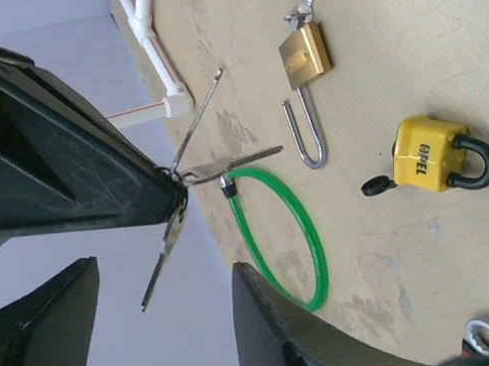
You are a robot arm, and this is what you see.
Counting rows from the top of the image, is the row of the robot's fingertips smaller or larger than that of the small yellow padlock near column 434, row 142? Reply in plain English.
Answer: The row number is larger for the robot's fingertips.
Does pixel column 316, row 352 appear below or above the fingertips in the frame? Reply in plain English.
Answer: Pixel column 316, row 352 appears below the fingertips in the frame.
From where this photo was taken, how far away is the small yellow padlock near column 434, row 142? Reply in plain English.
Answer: Maybe 279 mm.
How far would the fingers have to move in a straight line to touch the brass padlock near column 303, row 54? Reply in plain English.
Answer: Approximately 308 mm.
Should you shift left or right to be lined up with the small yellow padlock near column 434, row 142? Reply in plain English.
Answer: Right, as far as I can tell.
